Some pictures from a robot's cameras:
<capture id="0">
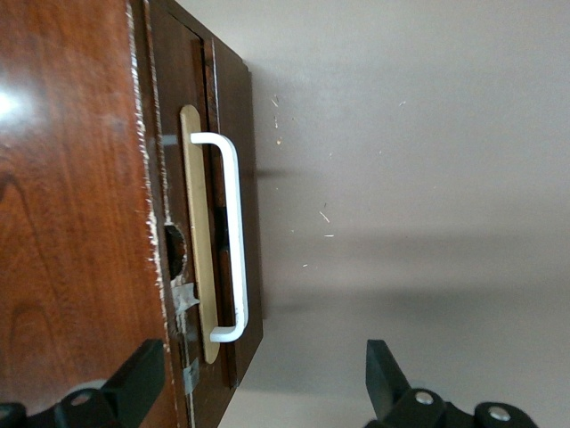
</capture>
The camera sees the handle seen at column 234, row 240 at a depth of 0.26 m.
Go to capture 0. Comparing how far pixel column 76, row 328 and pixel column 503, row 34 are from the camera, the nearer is pixel column 76, row 328.
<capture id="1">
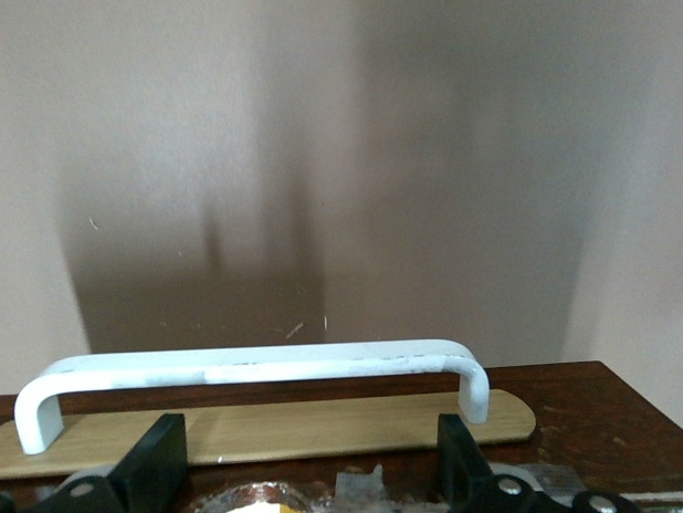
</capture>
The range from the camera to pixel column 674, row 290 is 0.33 m.
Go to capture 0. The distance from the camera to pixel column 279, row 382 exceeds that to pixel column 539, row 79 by 0.11 m.
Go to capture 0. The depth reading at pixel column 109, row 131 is 0.21 m.
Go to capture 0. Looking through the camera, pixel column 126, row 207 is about 0.21 m away.
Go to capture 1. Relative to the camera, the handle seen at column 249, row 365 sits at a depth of 0.15 m.
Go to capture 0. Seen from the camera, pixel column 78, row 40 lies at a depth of 0.20 m.
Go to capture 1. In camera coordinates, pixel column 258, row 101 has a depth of 0.26 m.
